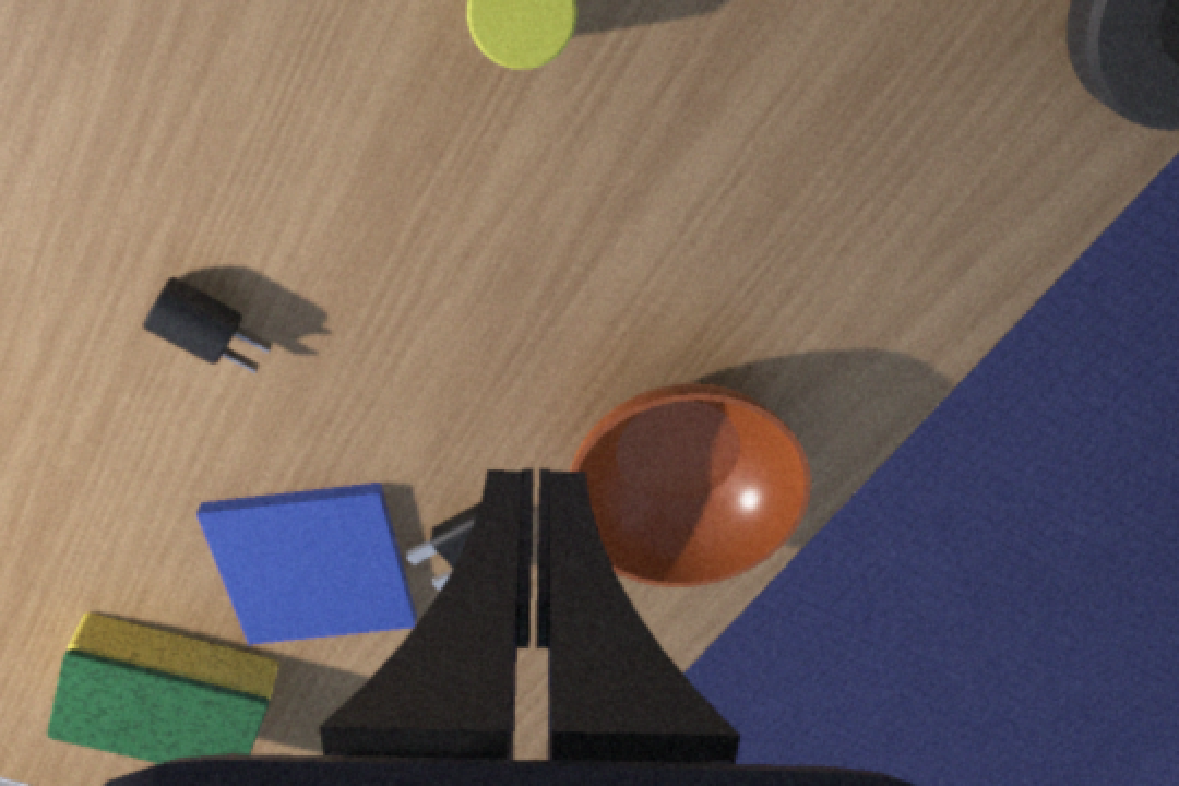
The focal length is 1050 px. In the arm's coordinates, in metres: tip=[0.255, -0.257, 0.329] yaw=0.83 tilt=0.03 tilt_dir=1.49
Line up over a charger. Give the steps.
Charger: at (199, 324)
Spot straight below the gripper: (530, 42)
Gap right in the picture ≈ -0.139 m
Gap up in the picture ≈ -0.123 m
Picture right, in the arm's axes = (cos(yaw), sin(yaw)) = (cos(0.83), sin(0.83)) = (0.675, 0.738)
Picture up, in the arm's axes = (-sin(yaw), cos(yaw)) = (-0.738, 0.675)
Move = gap right * picture right + gap up * picture up = -0.139 * (0.675, 0.738) + (-0.123) * (-0.738, 0.675) = (-0.003, -0.186) m
Goal = tip + move = (0.255, -0.257) + (-0.003, -0.186) = (0.252, -0.443) m
Distance to move = sqrt((-0.003)^2 + (-0.186)^2) = 0.186 m
Lined up before moving (within 0.02 m)? 0.186 >= 0.02, so no
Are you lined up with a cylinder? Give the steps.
Cylinder: at (522, 29)
Spot straight below the gripper: (530, 42)
Gap right in the picture ≈ -0.003 m
Gap up in the picture ≈ 0.004 m
Picture right, in the arm's axes = (cos(yaw), sin(yaw)) = (cos(0.83), sin(0.83)) = (0.675, 0.738)
Picture up, in the arm's axes = (-sin(yaw), cos(yaw)) = (-0.738, 0.675)
Move = gap right * picture right + gap up * picture up = -0.003 * (0.675, 0.738) + 0.004 * (-0.738, 0.675) = (-0.005, 0.000) m
Goal = tip + move = (0.255, -0.257) + (-0.005, 0.000) = (0.250, -0.257) m
Distance to move = sqrt((-0.005)^2 + 0.000^2) = 0.005 m
Lined up (within 0.02 m)? 0.005 < 0.02, so yes
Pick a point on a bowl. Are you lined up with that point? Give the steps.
Bowl: at (693, 483)
Spot straight below the gripper: (530, 42)
Gap right in the picture ≈ 0.084 m
Gap up in the picture ≈ -0.220 m
Picture right, in the arm's axes = (cos(yaw), sin(yaw)) = (cos(0.83), sin(0.83)) = (0.675, 0.738)
Picture up, in the arm's axes = (-sin(yaw), cos(yaw)) = (-0.738, 0.675)
Move = gap right * picture right + gap up * picture up = 0.084 * (0.675, 0.738) + (-0.220) * (-0.738, 0.675) = (0.219, -0.087) m
Goal = tip + move = (0.255, -0.257) + (0.219, -0.087) = (0.474, -0.344) m
Distance to move = sqrt(0.219^2 + (-0.087)^2) = 0.236 m
Lined up (within 0.02 m)? 0.236 >= 0.02, so no
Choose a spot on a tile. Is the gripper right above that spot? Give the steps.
Tile: at (311, 562)
Spot straight below the gripper: (530, 42)
Gap right in the picture ≈ -0.108 m
Gap up in the picture ≈ -0.269 m
Picture right, in the arm's axes = (cos(yaw), sin(yaw)) = (cos(0.83), sin(0.83)) = (0.675, 0.738)
Picture up, in the arm's axes = (-sin(yaw), cos(yaw)) = (-0.738, 0.675)
Move = gap right * picture right + gap up * picture up = -0.108 * (0.675, 0.738) + (-0.269) * (-0.738, 0.675) = (0.126, -0.261) m
Goal = tip + move = (0.255, -0.257) + (0.126, -0.261) = (0.381, -0.518) m
Distance to move = sqrt(0.126^2 + (-0.261)^2) = 0.290 m
Lined up (within 0.02 m)? 0.290 >= 0.02, so no
